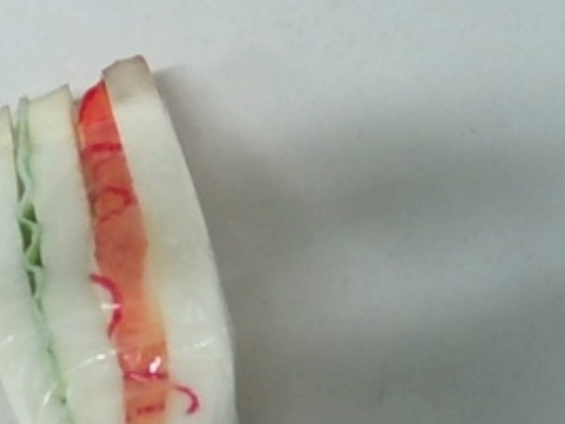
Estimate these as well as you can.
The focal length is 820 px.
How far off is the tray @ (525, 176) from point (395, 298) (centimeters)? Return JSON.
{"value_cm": 4.8}
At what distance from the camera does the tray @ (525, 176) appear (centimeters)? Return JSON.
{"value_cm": 23.0}
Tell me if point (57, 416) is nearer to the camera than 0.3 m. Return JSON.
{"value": true}
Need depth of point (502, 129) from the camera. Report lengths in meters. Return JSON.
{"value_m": 0.227}
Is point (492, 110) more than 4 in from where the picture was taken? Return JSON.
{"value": true}
